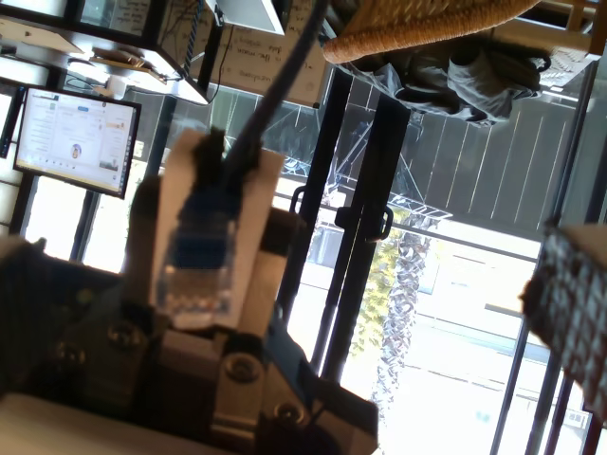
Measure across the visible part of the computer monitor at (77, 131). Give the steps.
Actual size ~ 32.7 cm
Edge pixels: (68, 181), (84, 95)
Size in the image = sqrt((84 - 68)**2 + (181 - 95)**2) = 87 px
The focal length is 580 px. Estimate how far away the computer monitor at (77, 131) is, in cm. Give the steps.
Depth = focal length * actual size / size in the image = 580 * 32.7 / 87 = 218.0 cm
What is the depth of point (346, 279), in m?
2.60
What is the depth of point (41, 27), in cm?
175.6
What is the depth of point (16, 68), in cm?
243.5
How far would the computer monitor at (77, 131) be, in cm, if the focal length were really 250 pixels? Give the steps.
Depth = focal length * actual size / size in the image = 250 * 32.7 / 87 = 94.0 cm
